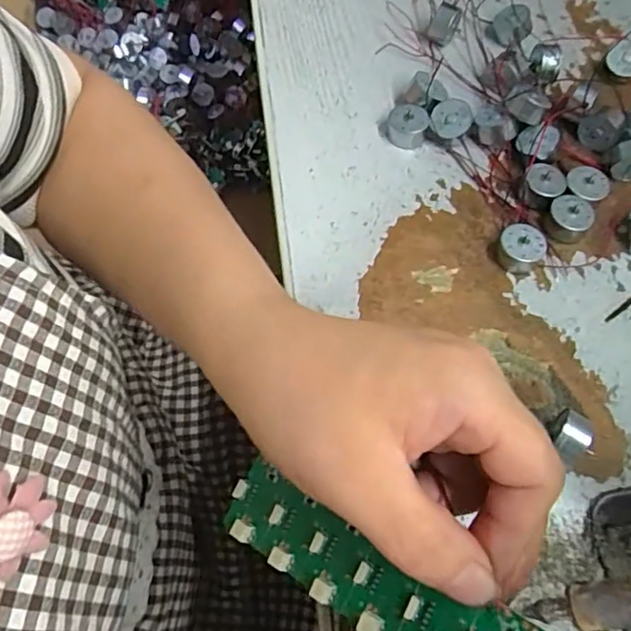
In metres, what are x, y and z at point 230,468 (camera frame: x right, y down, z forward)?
(-0.057, 0.102, 0.396)

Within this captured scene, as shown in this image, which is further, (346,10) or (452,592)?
(346,10)

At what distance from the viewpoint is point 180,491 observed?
0.36 metres

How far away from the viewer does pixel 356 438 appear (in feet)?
0.55

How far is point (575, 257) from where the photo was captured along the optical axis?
307 millimetres

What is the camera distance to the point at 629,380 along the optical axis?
279 millimetres

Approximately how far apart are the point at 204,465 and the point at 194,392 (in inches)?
1.94

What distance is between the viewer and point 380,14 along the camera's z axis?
0.38m

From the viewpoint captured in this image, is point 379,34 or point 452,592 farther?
point 379,34

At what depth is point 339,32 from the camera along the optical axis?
1.243 ft

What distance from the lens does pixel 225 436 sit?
1.298ft

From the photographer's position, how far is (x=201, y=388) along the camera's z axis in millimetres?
406

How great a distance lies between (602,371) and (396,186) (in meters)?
0.14

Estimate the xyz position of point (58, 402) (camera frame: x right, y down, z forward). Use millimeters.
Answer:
(-91, 31, 211)

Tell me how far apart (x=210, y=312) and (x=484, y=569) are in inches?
4.63

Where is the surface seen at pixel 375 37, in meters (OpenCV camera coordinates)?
(0.040, -0.185, 0.375)

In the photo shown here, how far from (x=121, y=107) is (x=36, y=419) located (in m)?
0.17

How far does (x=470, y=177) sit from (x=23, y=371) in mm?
248

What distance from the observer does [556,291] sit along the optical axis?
0.978 feet

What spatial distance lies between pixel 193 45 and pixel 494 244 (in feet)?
1.66

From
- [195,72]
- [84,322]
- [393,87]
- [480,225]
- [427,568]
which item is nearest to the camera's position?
[427,568]

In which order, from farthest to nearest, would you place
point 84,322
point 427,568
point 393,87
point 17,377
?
point 393,87
point 84,322
point 17,377
point 427,568

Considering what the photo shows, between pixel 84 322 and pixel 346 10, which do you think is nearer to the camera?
pixel 84 322
